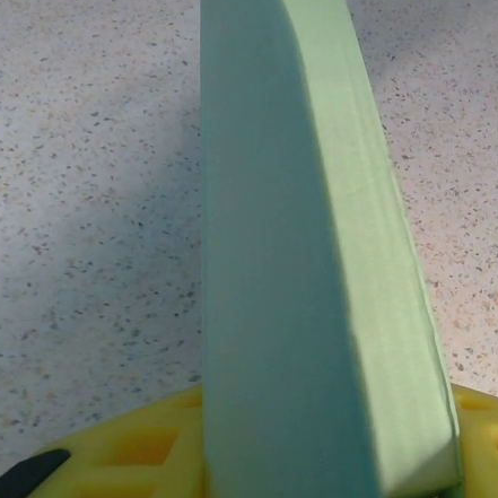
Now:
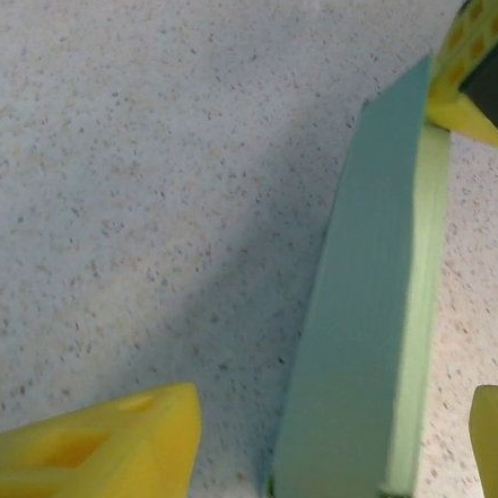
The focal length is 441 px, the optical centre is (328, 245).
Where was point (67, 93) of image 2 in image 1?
[42, 115]
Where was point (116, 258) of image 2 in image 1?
[80, 303]
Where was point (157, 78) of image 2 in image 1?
[143, 94]
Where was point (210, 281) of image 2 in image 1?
[192, 329]
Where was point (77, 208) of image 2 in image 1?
[40, 245]
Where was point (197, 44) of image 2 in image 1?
[189, 55]
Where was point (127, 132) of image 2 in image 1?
[104, 155]
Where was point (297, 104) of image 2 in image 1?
hidden
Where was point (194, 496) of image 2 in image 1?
out of view
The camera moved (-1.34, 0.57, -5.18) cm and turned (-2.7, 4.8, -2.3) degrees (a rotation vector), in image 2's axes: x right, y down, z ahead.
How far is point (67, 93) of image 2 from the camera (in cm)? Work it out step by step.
Match in image 1: (42, 115)
Lens distortion: small
Corrected for the turn = (42, 115) rotated by (2.7, -4.8, 2.3) degrees = (-13, 70)
Shift in x = -13 - 67 = -80 px
Pixels from centre = -13 - 328 = -341 px
Depth = (focal length * move right - pixels from centre * move ahead) / shift = (441 * (-1.34) - (-341) * (-5.18)) / (-80) = (-590.94 - 1766.38) / (-80) = -2357.32 / (-80) = 29.5 cm
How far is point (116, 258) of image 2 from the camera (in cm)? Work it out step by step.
Match in image 1: (80, 303)
Lens distortion: small
Corrected for the turn = (80, 303) rotated by (2.7, -4.8, 2.3) degrees = (28, 273)
Shift in x = 28 - 116 = -88 px
Pixels from centre = 28 - 328 = -300 px
Depth = (focal length * move right - pixels from centre * move ahead) / shift = (441 * (-1.34) - (-300) * (-5.18)) / (-88) = (-590.94 - 1554) / (-88) = -2144.94 / (-88) = 24.4 cm
